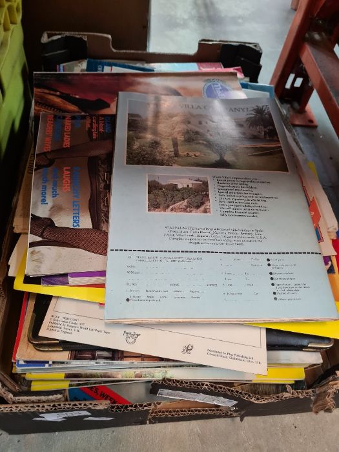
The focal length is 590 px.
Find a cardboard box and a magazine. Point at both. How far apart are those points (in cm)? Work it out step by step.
Cardboard box: at (109, 51), depth ≈ 77.9 cm
Magazine: at (210, 216), depth ≈ 60.6 cm
Difference across the image ≈ 25.2 cm
Depth difference = 77.9 − 60.6 = 17.3 cm
Total distance = √(difference across the image² + depth difference²) = √(25.2² + 17.3²) = 30.6 cm
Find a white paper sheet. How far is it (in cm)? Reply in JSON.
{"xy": [160, 338], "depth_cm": 57.3}
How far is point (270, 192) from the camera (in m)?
0.632
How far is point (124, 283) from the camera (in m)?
0.561
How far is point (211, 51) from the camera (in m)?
0.797
